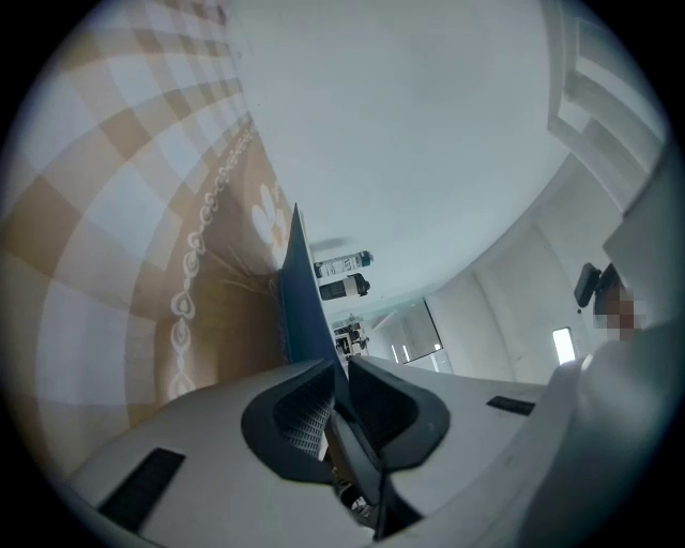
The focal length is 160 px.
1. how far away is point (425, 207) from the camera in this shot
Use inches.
25.2in
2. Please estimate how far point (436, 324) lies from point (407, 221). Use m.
2.719m
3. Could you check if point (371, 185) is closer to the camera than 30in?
yes
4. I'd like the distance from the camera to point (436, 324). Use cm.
267.5cm
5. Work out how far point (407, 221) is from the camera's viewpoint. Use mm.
704mm
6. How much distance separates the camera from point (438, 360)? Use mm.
2484mm
